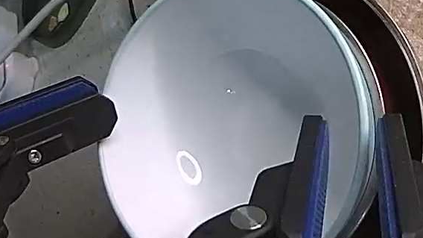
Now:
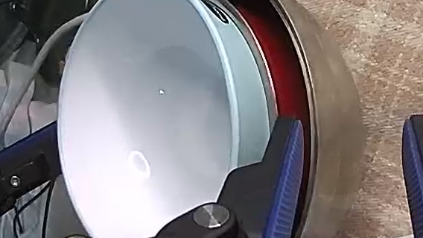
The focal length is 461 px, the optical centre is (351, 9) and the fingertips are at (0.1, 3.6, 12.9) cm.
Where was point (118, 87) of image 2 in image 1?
[178, 79]
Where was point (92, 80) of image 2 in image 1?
[150, 66]
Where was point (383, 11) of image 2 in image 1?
out of view
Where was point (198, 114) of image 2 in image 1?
[262, 123]
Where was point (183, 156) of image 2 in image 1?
[238, 165]
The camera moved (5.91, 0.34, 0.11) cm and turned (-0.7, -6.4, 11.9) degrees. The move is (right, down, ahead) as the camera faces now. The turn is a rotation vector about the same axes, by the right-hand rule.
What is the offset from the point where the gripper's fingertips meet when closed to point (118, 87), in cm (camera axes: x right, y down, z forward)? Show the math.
In image 1: (178, 79)
Lens distortion: too large to triangulate
Depth ≈ 17.9 cm
Right of the camera ≈ -10.1 cm
Down from the camera ≈ 3.4 cm
Offset = (right, down, depth) - fingertips = (-10.1, 3.4, 17.9) - (0.1, 3.6, 12.9) = (-10.2, -0.2, 5.0) cm
Between the fingers? no
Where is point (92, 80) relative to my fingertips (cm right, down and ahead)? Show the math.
In image 1: (150, 66)
Lens distortion: too large to triangulate
Depth ≈ 17.6 cm
Right of the camera ≈ -11.2 cm
Down from the camera ≈ 3.1 cm
Offset = (right, down, depth) - fingertips = (-11.2, 3.1, 17.6) - (0.1, 3.6, 12.9) = (-11.3, -0.5, 4.7) cm
Between the fingers? no
